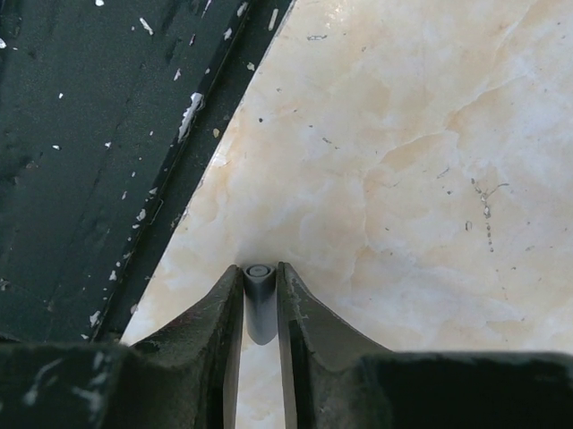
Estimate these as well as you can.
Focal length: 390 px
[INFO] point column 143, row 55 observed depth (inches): 4.5
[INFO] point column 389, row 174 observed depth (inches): 5.3
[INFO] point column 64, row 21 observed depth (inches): 4.3
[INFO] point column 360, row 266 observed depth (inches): 5.9
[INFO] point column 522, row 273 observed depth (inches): 6.1
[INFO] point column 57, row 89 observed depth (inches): 4.6
